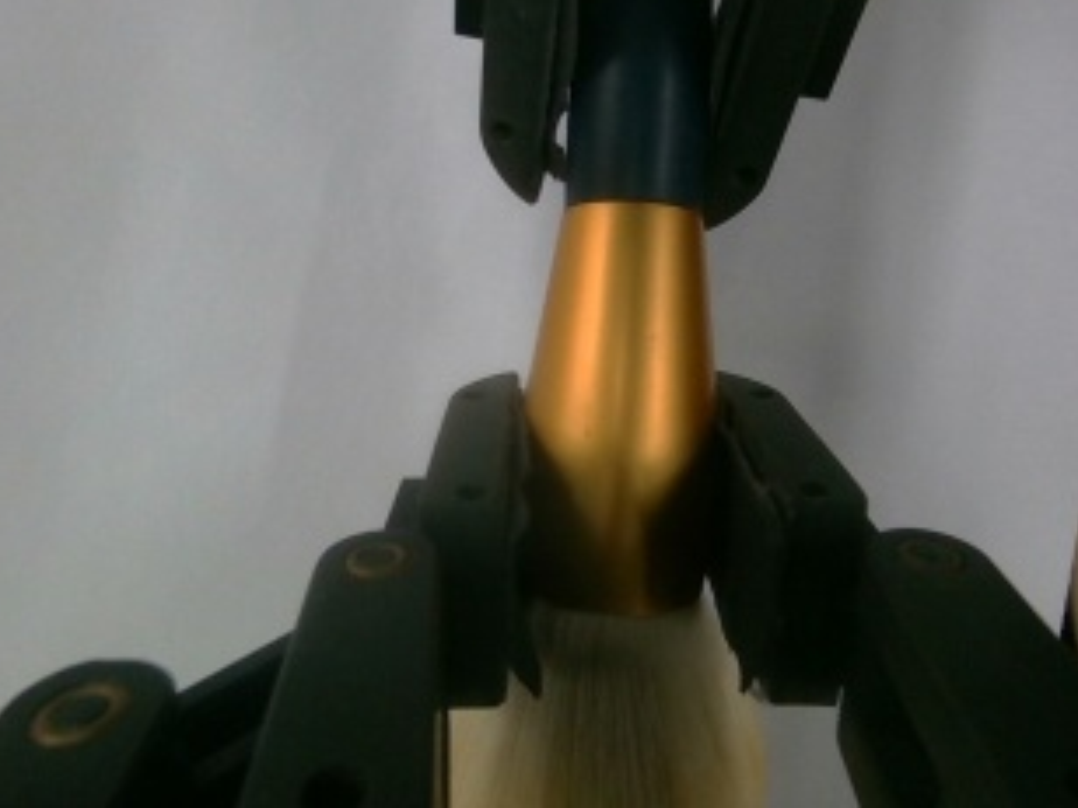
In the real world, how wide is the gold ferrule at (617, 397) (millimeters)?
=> Maybe 19 millimeters.
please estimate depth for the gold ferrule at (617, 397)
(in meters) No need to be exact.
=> 0.08 meters, roughly.
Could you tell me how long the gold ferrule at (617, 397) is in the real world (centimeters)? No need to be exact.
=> Approximately 4 centimeters.
